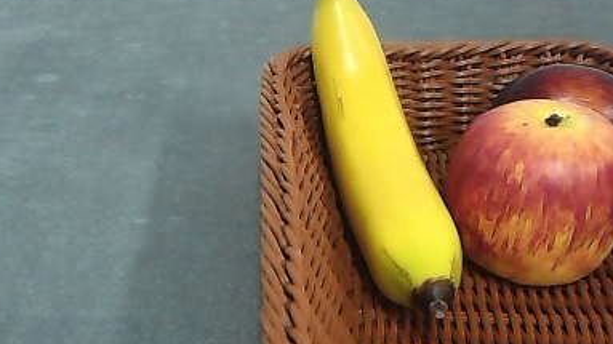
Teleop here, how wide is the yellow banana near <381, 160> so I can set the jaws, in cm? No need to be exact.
4 cm.

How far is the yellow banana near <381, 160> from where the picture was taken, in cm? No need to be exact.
31 cm.

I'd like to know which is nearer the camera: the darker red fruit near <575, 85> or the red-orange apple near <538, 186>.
The red-orange apple.

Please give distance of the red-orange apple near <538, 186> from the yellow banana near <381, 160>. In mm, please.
64 mm.

